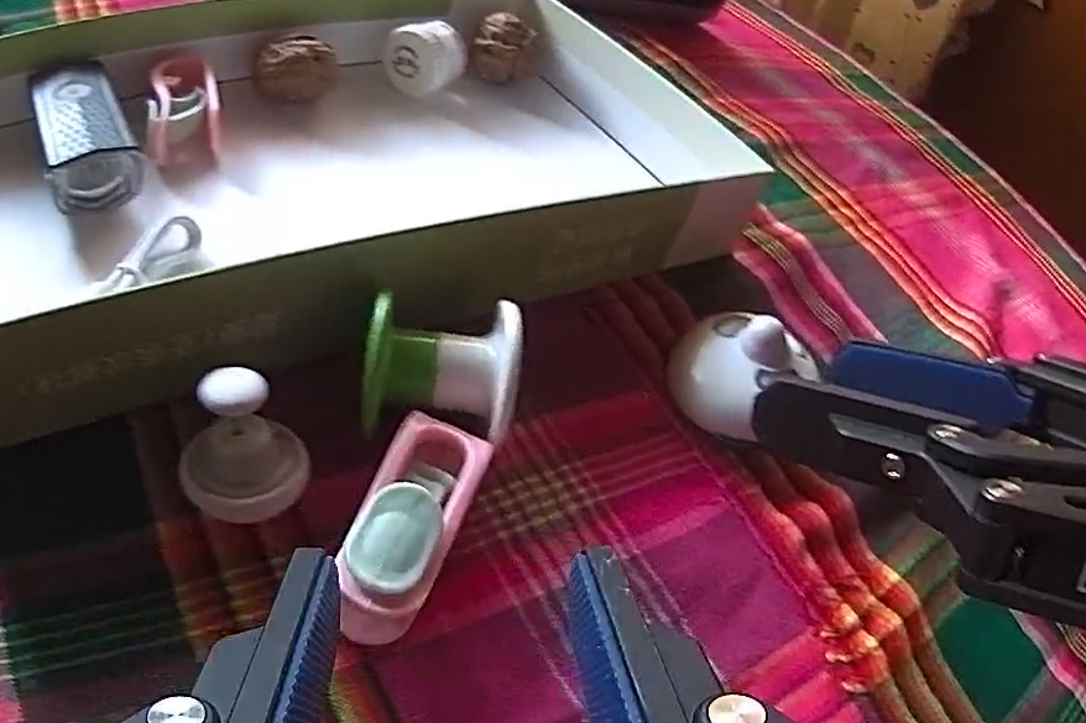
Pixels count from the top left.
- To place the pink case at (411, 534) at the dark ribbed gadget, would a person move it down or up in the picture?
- up
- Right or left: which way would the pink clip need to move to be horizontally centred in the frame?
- right
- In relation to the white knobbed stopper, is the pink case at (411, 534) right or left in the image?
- right
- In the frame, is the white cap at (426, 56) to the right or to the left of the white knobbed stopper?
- right
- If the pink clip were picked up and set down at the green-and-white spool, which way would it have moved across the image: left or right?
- right
